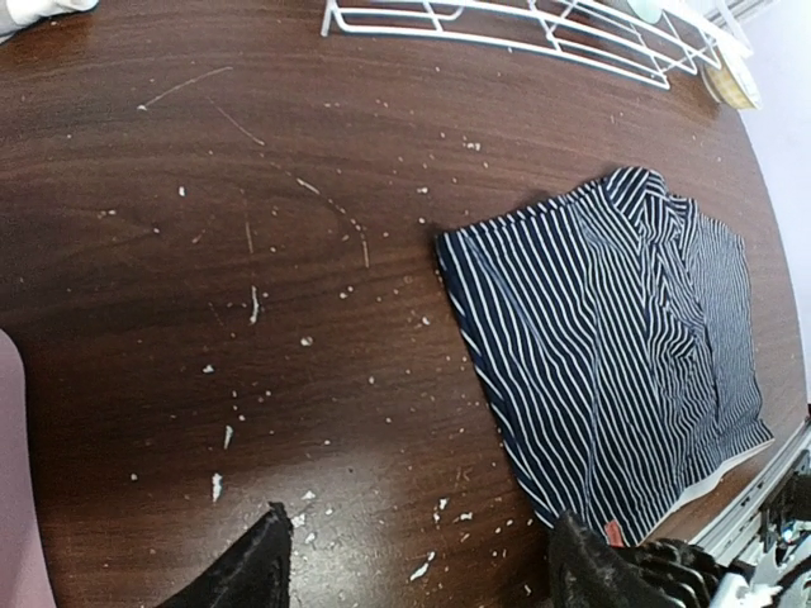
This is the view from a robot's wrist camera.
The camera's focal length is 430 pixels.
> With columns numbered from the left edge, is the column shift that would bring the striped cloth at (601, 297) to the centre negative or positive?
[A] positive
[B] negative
B
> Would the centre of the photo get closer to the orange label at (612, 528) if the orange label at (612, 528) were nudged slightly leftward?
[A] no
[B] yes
B
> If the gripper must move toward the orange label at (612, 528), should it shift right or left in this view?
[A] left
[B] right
B
